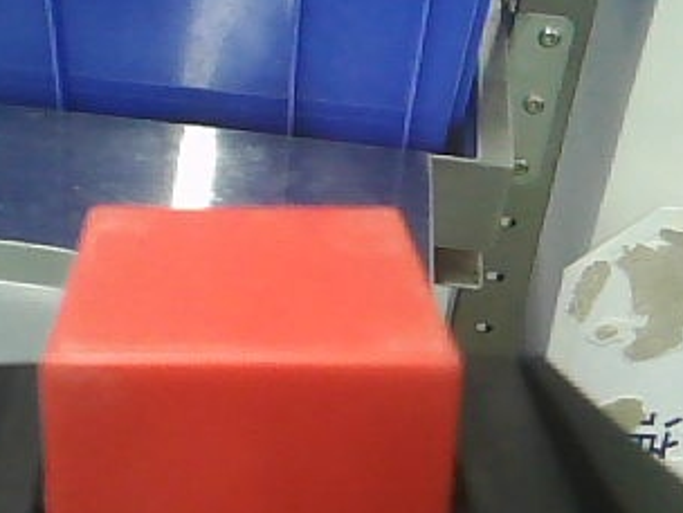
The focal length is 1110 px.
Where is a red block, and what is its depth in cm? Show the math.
Location: (252, 363)
Opposite edges: (48, 452), (452, 452)
Size in pixels = 452 - 48 = 404 px
Actual size ≈ 3.1 cm
Depth = focal length * actual size / size in pixels = 1110 * 3.1 / 404 = 8.5 cm
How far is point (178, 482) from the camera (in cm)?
8.9
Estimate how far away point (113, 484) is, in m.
0.089
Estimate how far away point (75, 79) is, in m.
0.630
